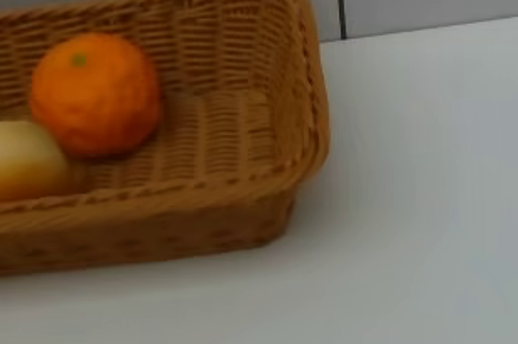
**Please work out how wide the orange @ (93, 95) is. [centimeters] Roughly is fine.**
About 7 cm.

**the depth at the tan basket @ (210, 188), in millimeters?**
About 485 mm from the camera.

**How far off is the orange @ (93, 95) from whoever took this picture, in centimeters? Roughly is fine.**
I'd estimate 56 cm.

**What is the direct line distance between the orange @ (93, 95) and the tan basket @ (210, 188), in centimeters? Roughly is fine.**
My estimate is 12 cm.

